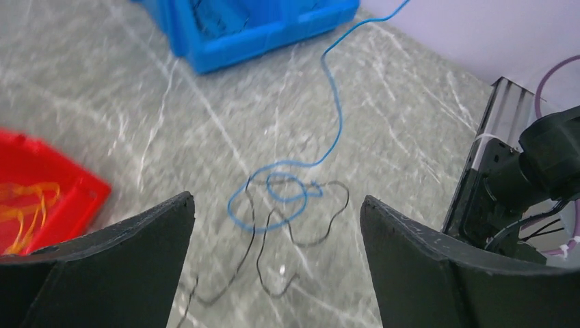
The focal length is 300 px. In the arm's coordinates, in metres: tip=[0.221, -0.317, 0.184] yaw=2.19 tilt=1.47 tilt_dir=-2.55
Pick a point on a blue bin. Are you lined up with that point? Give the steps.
Blue bin: pixel (250, 30)
Spot straight below the gripper: (244, 276)
Offset right in the image ≈ -0.024 m, after correcting for the viewing angle (in raw pixels, the point is right of the landing spot)
Offset up in the image ≈ 0.300 m
Image right, in the arm's axes = (cos(yaw), sin(yaw)) = (cos(2.19), sin(2.19)) = (-0.580, 0.814)
Image up, in the arm's axes = (-sin(yaw), cos(yaw)) = (-0.814, -0.580)
Move = offset right * image right + offset up * image up = -0.024 * (-0.580, 0.814) + 0.300 * (-0.814, -0.580) = (-0.230, -0.194) m
Target = tip + move = (0.221, -0.317) + (-0.230, -0.194) = (-0.009, -0.511) m
Distance to move = sqrt((-0.230)^2 + (-0.194)^2) = 0.301 m
Lined up (within 0.02 m)? 0.301 >= 0.02, so no
